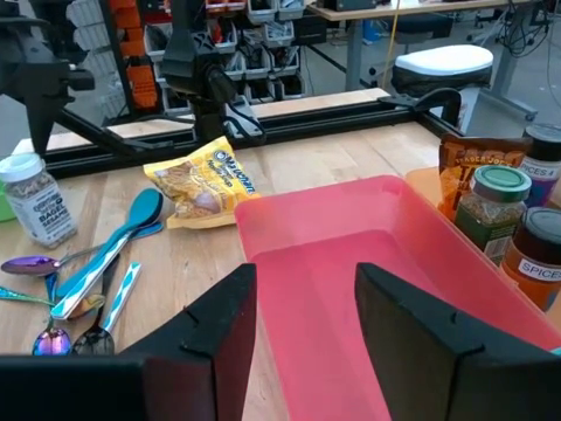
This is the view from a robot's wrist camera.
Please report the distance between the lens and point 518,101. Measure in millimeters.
2902 mm
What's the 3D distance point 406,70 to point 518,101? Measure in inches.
65.0 in
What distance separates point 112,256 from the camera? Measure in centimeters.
41.6 cm
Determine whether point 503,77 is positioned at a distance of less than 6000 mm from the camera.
yes
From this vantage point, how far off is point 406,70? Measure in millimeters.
1786 mm
